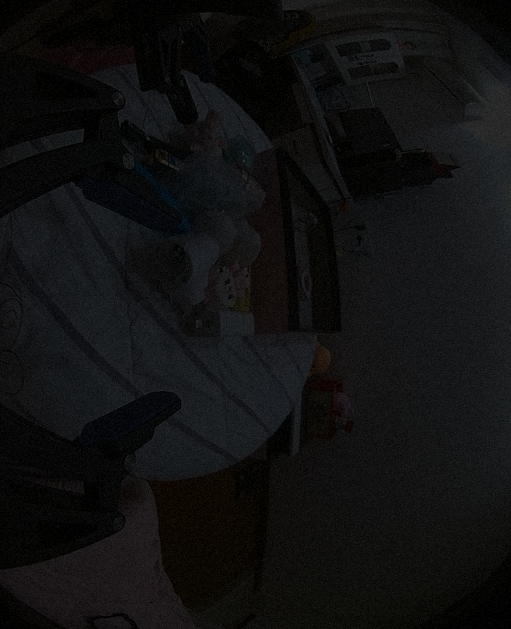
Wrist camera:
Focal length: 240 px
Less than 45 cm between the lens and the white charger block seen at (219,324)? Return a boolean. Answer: True
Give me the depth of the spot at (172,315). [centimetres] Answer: I'd estimate 19.7 cm.
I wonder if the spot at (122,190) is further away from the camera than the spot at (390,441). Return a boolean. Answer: False
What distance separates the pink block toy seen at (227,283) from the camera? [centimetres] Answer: 22.2 cm, roughly.
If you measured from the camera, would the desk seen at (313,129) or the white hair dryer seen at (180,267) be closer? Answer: The white hair dryer sits closer.
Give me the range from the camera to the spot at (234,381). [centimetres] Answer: About 25.4 cm.
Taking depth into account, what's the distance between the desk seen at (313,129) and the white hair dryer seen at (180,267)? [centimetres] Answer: I'd say 132.8 cm.
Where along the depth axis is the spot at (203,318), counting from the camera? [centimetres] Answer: The depth is 20.2 cm.
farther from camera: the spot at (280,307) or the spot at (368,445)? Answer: That would be the spot at (368,445).
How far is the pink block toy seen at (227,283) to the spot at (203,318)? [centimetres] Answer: Approximately 4.1 cm.
